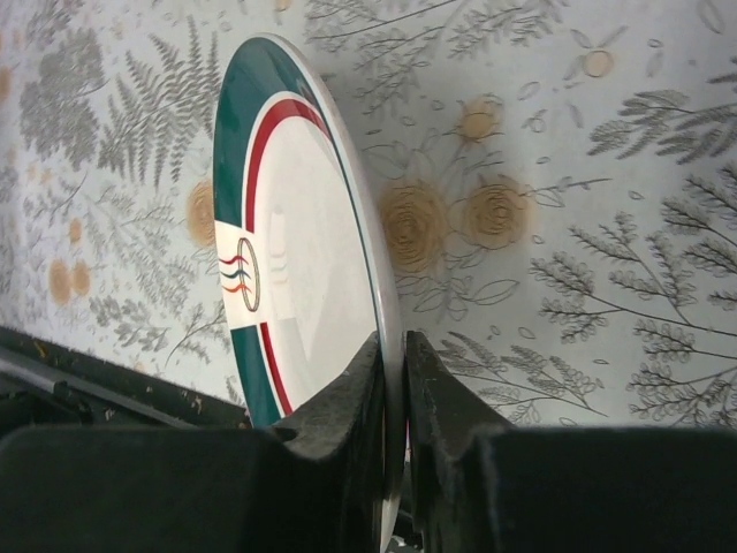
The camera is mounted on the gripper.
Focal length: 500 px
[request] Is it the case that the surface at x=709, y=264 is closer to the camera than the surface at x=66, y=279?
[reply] yes
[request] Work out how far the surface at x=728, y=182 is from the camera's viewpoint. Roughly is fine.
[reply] 6 inches
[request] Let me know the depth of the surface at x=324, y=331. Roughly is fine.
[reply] 9 inches
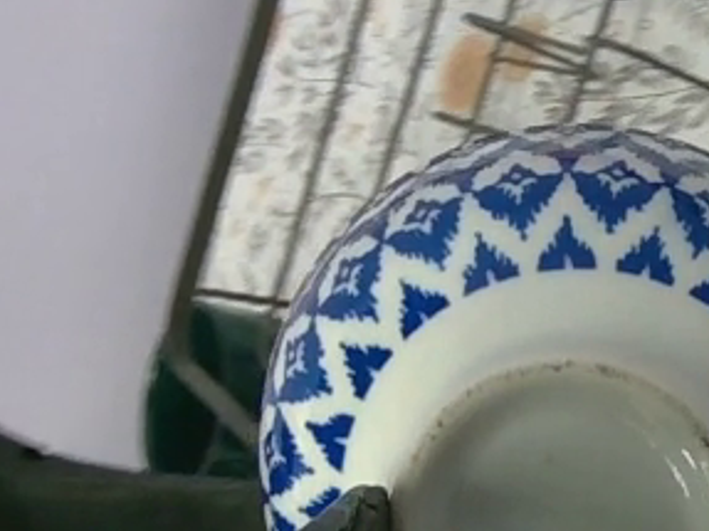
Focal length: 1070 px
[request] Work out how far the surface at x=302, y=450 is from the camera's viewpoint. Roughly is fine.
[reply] 6 inches
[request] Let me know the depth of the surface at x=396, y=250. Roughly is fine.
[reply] 6 inches
